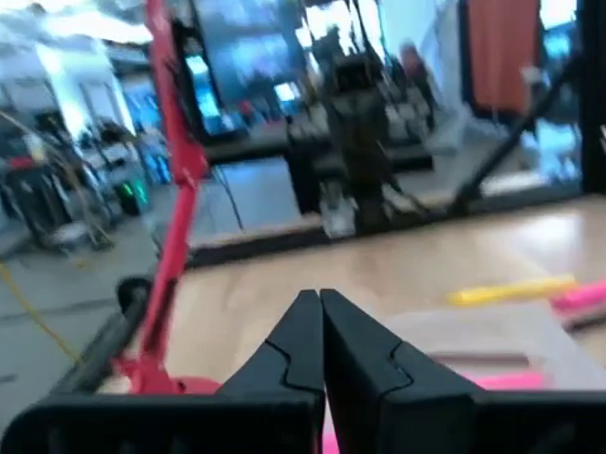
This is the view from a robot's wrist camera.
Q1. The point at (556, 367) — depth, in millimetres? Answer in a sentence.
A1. The range from the camera to the point at (556, 367) is 355 mm.

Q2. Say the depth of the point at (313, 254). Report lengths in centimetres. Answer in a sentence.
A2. In this image, the depth of the point at (313, 254) is roughly 69.9 cm.

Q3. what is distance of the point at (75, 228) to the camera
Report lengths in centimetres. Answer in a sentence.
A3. Along the camera's viewing axis, the point at (75, 228) is 398.4 cm out.

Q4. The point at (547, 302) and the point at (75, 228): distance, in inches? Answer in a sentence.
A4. The 3D distance between the point at (547, 302) and the point at (75, 228) comes to 172.2 in.

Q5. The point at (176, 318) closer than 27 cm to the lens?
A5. Nope

